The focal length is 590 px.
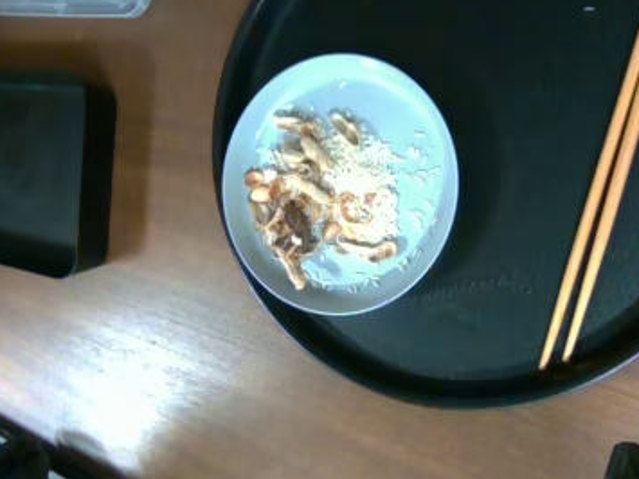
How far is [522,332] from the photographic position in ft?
1.269

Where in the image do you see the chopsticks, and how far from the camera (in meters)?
[616, 168], 0.358 meters

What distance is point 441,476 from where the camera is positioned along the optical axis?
420mm

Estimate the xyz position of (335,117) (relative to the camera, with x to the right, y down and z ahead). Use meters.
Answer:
(0.012, -0.089, 0.433)

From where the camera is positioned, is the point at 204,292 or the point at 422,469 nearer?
the point at 422,469

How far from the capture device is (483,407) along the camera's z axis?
38.5cm

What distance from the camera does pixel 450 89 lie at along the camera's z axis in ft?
1.322

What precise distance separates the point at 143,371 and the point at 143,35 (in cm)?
30.8

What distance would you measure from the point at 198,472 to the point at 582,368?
0.343m

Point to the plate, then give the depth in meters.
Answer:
[409,148], 0.411 meters

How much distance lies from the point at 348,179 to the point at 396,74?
0.264 ft

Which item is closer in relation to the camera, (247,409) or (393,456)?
(393,456)

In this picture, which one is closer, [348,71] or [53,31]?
[348,71]

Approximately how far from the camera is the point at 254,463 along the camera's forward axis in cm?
49.4

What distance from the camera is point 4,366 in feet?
2.093

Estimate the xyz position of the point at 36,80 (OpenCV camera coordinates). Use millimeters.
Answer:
(-275, -155, 573)

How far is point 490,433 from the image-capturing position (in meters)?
0.403

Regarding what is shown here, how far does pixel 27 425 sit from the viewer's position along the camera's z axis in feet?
2.053

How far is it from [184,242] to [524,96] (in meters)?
0.301

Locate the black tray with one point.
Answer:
(8, 168)
